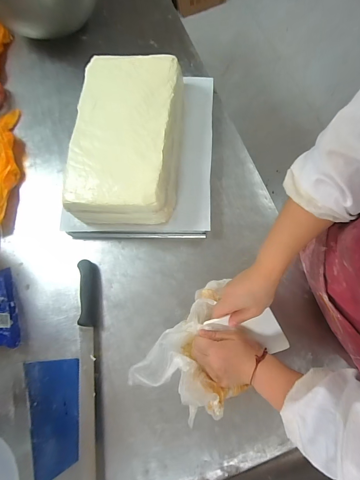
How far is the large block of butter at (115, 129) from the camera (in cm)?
53.7
